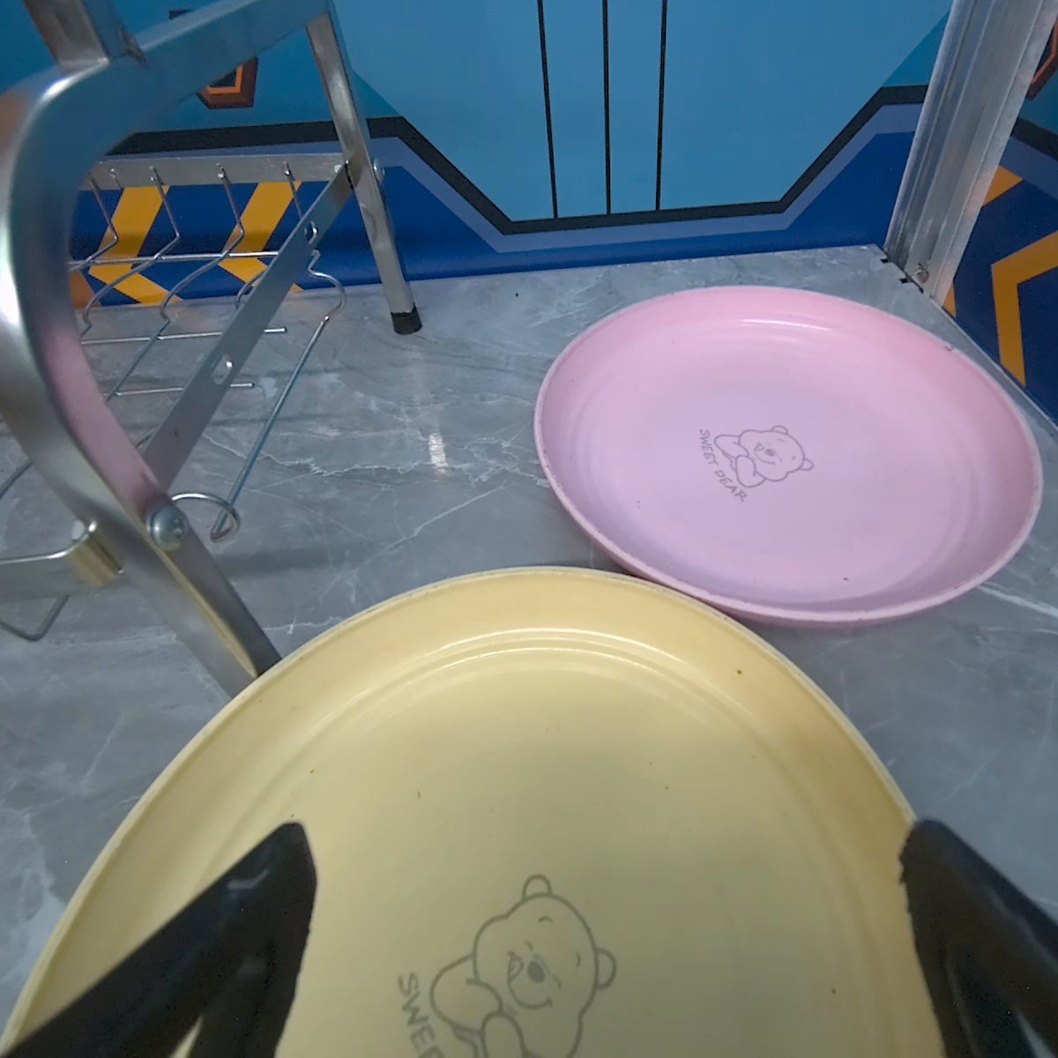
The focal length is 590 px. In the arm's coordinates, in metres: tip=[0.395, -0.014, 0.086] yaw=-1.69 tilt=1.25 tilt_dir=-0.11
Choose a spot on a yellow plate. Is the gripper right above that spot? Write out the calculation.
Yellow plate: pixel (514, 733)
Where the gripper would land: (608, 952)
Offset right in the picture ~ -0.027 m
Offset up in the picture ~ 0.051 m
Picture right, in the arm's axes = (cos(yaw), sin(yaw)) = (cos(-1.69), sin(-1.69)) = (-0.119, -0.993)
Picture up, in the arm's axes = (-sin(yaw), cos(yaw)) = (0.993, -0.119)
Move = offset right * picture right + offset up * picture up = -0.027 * (-0.119, -0.993) + 0.051 * (0.993, -0.119) = (0.054, 0.021) m
New position = tip + move = (0.395, -0.014) + (0.054, 0.021) = (0.449, 0.007) m
Distance to move = sqrt(0.054**2 + 0.021**2) = 0.058 m
Lined up (within 0.02 m)? 0.058 >= 0.02, so no
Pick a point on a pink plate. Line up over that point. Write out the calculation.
Pink plate: pixel (789, 459)
Where the gripper would land: (608, 952)
Offset right in the picture ~ 0.082 m
Offset up in the picture ~ 0.169 m
Picture right, in the arm's axes = (cos(yaw), sin(yaw)) = (cos(-1.69), sin(-1.69)) = (-0.119, -0.993)
Picture up, in the arm's axes = (-sin(yaw), cos(yaw)) = (0.993, -0.119)
Move = offset right * picture right + offset up * picture up = 0.082 * (-0.119, -0.993) + 0.169 * (0.993, -0.119) = (0.158, -0.102) m
New position = tip + move = (0.395, -0.014) + (0.158, -0.102) = (0.553, -0.116) m
Distance to move = sqrt(0.158**2 + (-0.102)**2) = 0.188 m
Lined up to begin with (within 0.02 m)? 0.188 >= 0.02, so no
